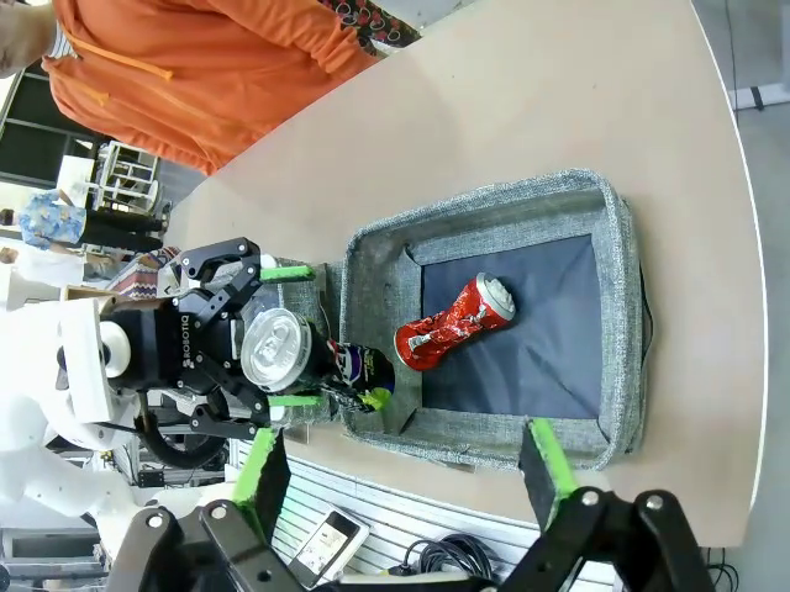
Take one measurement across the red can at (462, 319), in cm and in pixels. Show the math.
Physical size ≈ 12.7 cm
Opposite edges: (402, 360), (507, 290)
Apparent size = √((507 − 402)² + (360 − 290)²) = 126 px
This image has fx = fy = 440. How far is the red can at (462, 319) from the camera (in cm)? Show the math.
Distance = focal length × physical size / apparent size = 440 × 12.7 / 126 = 44.3 cm
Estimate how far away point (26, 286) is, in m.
4.07
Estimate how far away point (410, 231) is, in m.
0.45
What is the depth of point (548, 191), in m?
0.33
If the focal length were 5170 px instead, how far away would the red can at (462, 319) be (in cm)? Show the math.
Distance = focal length × physical size / apparent size = 5170 × 12.7 / 126 = 521.1 cm
